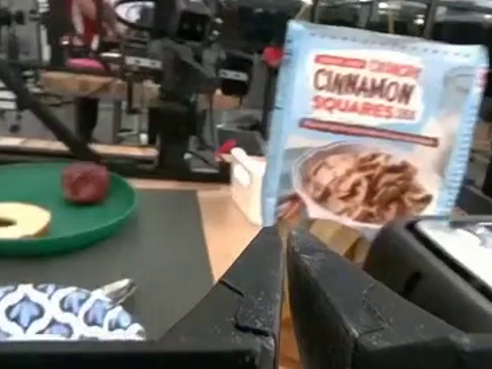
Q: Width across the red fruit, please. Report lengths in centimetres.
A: About 6.5 cm.
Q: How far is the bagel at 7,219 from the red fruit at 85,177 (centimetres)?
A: Somewhere around 12.3 cm.
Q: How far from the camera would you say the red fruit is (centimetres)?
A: About 62.5 cm from the camera.
